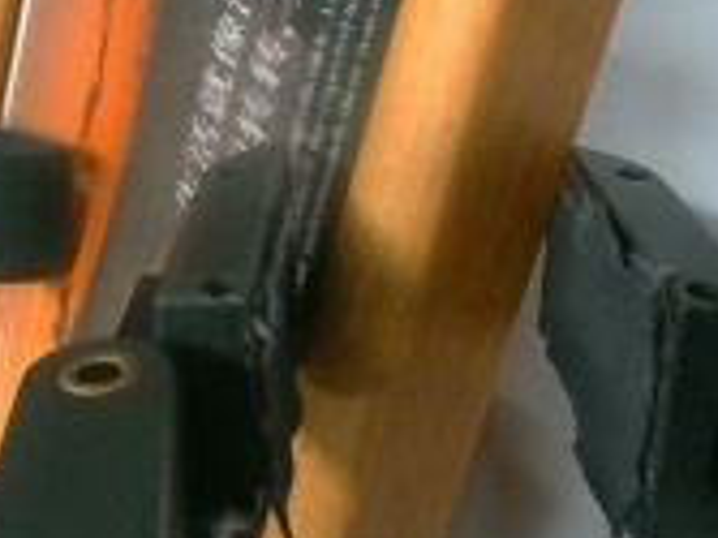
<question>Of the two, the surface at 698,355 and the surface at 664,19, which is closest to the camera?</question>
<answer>the surface at 698,355</answer>
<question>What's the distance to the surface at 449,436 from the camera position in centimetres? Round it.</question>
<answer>9 cm</answer>
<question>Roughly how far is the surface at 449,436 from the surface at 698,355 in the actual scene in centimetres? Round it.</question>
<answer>3 cm</answer>
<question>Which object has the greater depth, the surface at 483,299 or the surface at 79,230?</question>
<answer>the surface at 79,230</answer>
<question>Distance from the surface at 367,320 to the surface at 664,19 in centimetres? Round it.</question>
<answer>11 cm</answer>
